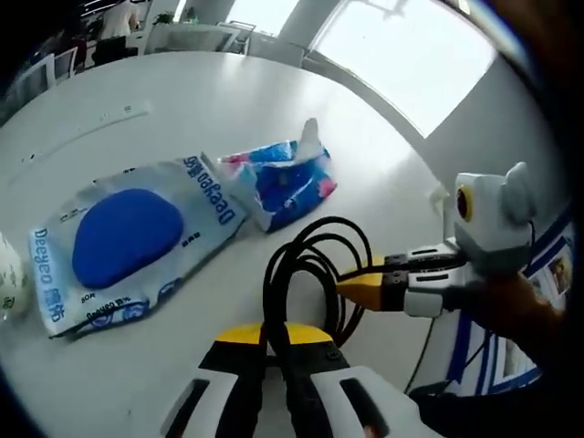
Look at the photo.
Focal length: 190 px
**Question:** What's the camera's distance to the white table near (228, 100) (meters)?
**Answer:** 0.294 m.

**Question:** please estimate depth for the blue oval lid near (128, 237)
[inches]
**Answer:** 5.1 in.

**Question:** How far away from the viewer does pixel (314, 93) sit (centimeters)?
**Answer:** 47.3 cm.

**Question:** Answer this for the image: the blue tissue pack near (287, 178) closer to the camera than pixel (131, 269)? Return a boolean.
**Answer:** False

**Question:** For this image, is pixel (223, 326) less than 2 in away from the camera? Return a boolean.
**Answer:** False

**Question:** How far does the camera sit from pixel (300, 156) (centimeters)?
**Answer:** 20.9 cm.

